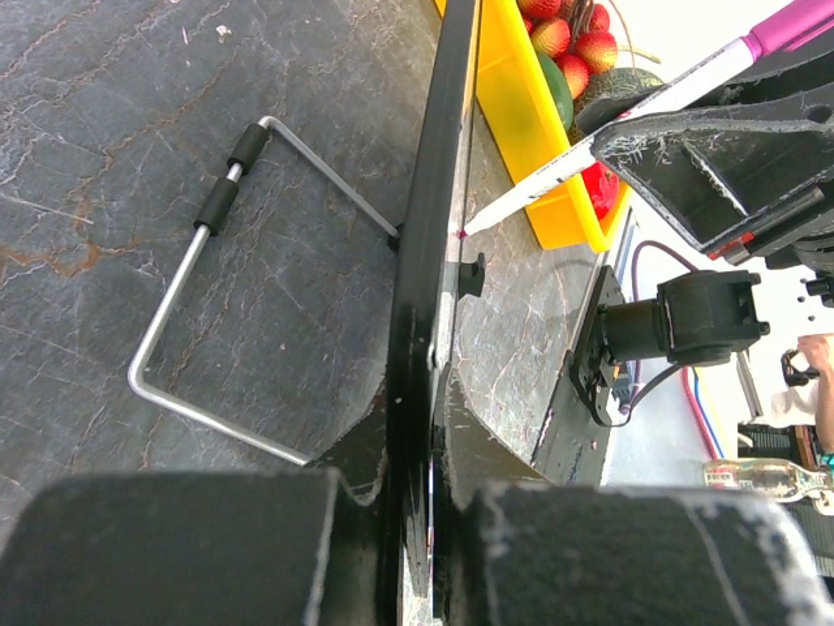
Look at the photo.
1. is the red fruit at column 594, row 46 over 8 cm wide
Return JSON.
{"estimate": false}
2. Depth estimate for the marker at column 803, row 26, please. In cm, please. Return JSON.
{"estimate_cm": 16.9}
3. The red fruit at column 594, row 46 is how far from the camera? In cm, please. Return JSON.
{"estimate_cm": 46.3}
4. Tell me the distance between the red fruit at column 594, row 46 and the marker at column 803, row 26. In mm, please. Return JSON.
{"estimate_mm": 331}
